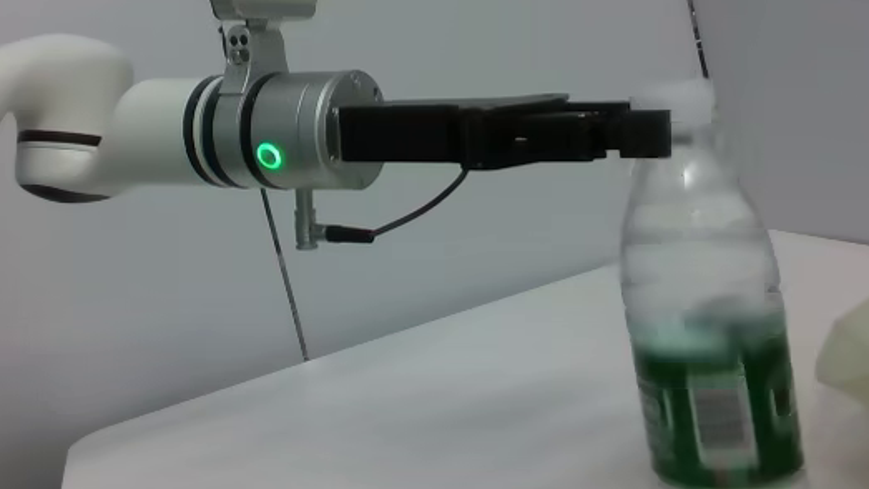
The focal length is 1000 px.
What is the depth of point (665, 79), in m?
0.896
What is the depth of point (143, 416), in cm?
78.2
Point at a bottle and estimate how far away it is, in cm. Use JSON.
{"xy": [700, 275], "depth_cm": 37.7}
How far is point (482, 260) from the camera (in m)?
0.873
